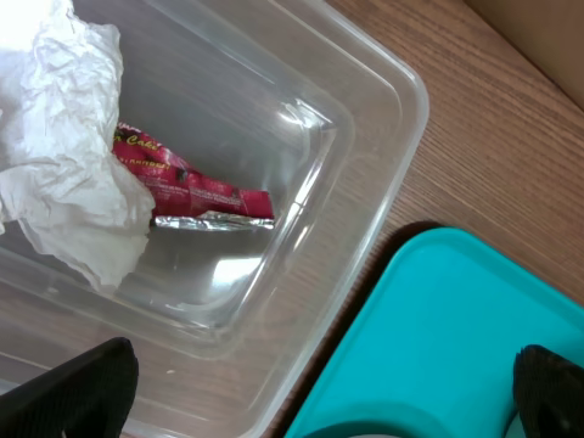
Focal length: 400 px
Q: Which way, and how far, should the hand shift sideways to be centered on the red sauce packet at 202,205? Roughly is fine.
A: 7 centimetres left
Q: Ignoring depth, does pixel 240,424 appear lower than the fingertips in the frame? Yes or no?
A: yes
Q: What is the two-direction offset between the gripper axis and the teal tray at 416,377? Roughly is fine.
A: 7 centimetres right and 18 centimetres down
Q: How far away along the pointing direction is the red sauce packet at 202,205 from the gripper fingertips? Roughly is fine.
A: approx. 13 centimetres
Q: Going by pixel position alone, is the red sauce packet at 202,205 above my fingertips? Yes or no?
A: yes
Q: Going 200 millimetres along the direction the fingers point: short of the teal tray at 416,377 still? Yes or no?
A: no
